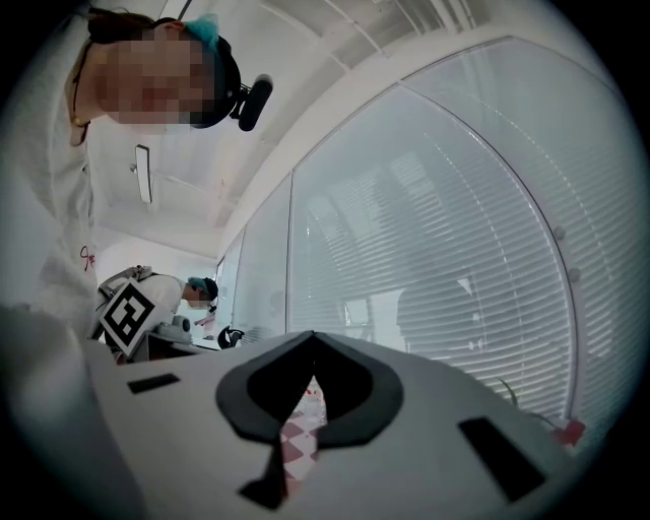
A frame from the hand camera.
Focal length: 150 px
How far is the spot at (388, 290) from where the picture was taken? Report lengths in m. 0.466
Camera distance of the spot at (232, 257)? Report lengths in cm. 201.8
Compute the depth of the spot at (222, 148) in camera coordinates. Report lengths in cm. 174.5
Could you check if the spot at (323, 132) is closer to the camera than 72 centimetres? no
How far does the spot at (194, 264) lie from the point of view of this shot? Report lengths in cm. 265.5
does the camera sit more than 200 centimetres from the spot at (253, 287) no
